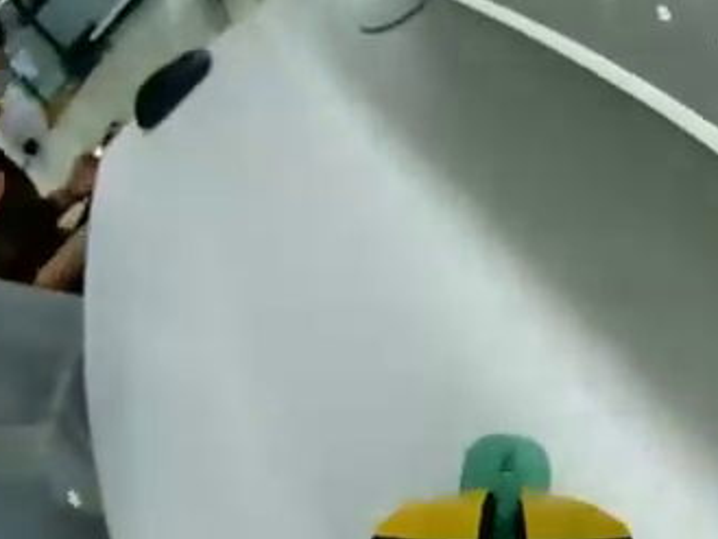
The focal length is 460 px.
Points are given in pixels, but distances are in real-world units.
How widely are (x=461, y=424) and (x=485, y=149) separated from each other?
0.367ft

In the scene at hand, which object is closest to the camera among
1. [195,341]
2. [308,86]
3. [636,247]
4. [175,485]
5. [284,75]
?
[636,247]

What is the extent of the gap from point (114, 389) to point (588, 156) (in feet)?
0.962

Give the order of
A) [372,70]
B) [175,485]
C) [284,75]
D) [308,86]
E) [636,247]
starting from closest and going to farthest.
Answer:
[636,247], [175,485], [372,70], [308,86], [284,75]

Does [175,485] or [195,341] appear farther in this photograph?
[195,341]

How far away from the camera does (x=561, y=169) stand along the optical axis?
0.528 ft

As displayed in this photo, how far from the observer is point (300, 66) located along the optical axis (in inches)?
12.14

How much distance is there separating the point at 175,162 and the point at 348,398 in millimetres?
263

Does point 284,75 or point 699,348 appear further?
point 284,75

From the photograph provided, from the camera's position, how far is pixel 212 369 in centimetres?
21.4

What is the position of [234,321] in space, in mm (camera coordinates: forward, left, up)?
(219, 61, -24)

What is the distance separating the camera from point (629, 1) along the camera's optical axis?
12.1cm

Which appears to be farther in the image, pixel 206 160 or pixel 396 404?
pixel 206 160

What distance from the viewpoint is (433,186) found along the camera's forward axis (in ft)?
0.623

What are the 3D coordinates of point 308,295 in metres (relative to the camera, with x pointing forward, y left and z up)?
(0.199, 0.022, -0.011)

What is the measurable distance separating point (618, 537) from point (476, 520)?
0.029 m

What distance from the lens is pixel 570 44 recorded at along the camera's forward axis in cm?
18.0

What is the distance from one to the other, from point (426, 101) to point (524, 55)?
5.4 cm

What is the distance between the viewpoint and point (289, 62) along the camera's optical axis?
322 millimetres

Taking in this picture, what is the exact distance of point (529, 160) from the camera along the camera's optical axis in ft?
0.559

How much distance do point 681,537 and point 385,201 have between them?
0.557 ft

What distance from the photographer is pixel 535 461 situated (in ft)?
0.381

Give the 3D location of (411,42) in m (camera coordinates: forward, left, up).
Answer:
(0.252, -0.024, 0.135)
